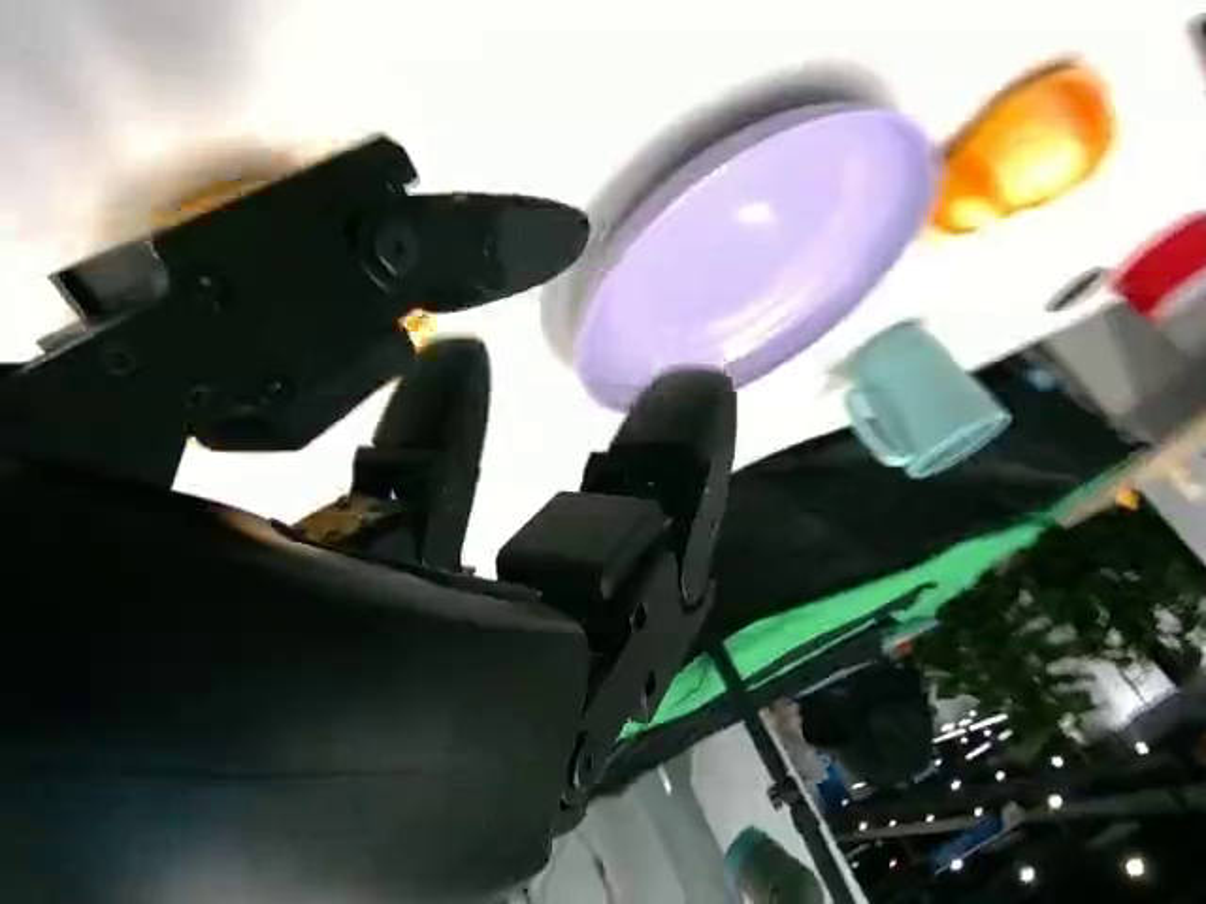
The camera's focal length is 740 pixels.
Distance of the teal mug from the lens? 52.7 cm
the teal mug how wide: 11.8 cm
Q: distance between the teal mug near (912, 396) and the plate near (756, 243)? 22.7 cm
